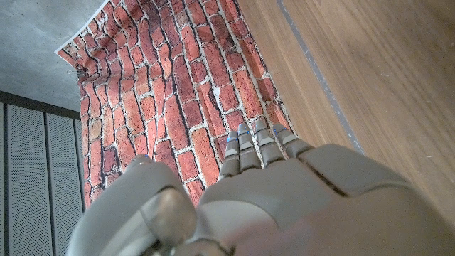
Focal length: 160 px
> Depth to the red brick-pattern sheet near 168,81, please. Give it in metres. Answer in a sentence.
Its depth is about 0.633 metres.
